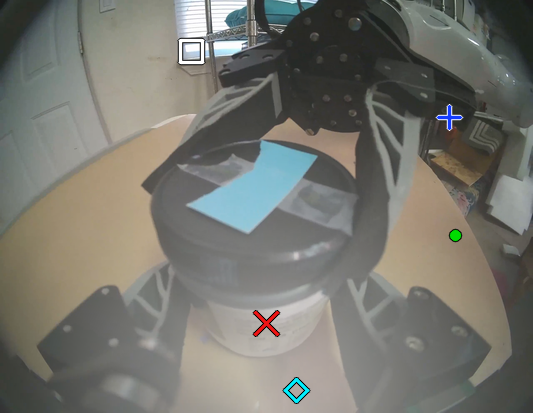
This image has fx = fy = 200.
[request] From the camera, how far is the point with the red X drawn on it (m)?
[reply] 0.068
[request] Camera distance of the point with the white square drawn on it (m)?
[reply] 0.879
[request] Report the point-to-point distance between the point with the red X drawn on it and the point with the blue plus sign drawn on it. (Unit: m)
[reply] 0.124
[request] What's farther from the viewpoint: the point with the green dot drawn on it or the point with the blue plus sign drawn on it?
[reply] point with the green dot drawn on it
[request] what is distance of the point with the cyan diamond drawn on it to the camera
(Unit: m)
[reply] 0.081
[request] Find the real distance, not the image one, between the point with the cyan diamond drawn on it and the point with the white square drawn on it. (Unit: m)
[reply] 1.212
